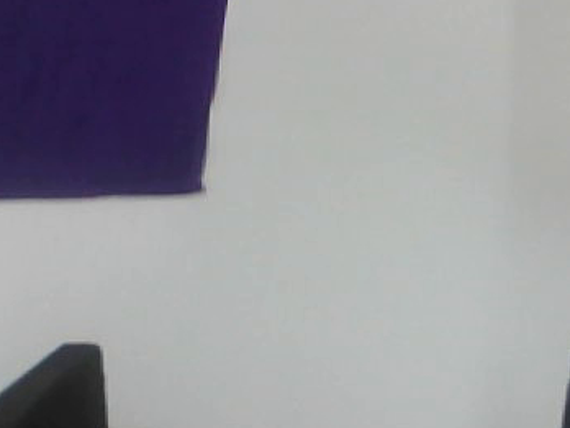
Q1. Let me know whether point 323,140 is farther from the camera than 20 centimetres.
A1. Yep.

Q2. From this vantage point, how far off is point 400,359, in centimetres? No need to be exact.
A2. Approximately 37 centimetres.

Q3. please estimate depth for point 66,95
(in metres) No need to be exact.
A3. Approximately 0.46 metres.

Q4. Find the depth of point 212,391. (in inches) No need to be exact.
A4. Approximately 15 inches.

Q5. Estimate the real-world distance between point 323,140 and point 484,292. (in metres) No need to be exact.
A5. Approximately 0.12 metres.

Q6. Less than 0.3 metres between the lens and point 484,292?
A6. Nope.

